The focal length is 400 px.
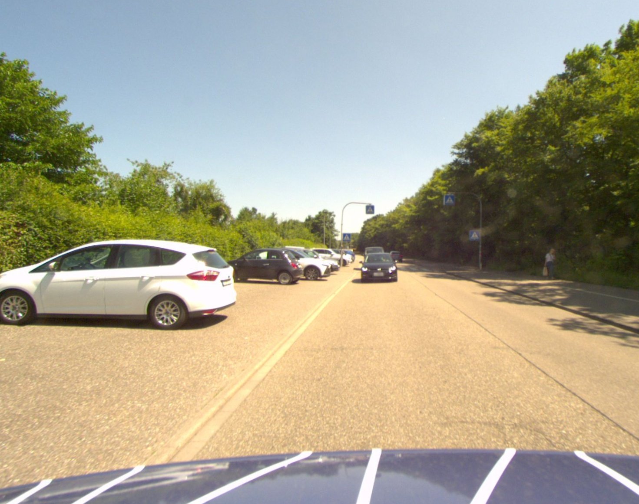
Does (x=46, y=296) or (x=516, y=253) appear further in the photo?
(x=516, y=253)

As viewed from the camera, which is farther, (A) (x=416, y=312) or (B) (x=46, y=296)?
(A) (x=416, y=312)

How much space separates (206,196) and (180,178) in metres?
4.81

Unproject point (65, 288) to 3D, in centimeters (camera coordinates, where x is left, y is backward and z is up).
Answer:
(434, -768, -64)

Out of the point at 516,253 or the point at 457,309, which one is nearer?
the point at 457,309

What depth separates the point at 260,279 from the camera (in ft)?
56.0

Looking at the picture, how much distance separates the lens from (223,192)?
29.6 m

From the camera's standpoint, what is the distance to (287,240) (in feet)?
135

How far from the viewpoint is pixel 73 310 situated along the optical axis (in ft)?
25.2

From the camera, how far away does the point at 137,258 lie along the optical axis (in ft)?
25.6

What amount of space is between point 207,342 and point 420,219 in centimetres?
5636

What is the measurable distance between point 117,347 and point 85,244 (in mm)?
6473

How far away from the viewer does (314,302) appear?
12.5 meters

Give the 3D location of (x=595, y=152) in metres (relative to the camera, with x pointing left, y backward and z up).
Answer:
(-14.96, -19.38, 5.38)

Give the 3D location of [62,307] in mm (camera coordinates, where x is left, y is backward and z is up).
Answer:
(4391, -7690, -981)

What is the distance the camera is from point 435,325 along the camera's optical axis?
829cm

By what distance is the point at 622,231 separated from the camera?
61.2ft

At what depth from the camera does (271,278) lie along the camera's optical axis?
55.5 feet

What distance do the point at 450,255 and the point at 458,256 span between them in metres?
3.75

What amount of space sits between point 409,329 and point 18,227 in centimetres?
964

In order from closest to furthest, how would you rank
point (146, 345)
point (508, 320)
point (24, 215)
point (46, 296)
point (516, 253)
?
point (146, 345), point (46, 296), point (508, 320), point (24, 215), point (516, 253)

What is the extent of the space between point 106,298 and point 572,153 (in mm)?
24117

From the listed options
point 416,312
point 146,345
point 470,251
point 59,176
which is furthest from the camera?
point 470,251
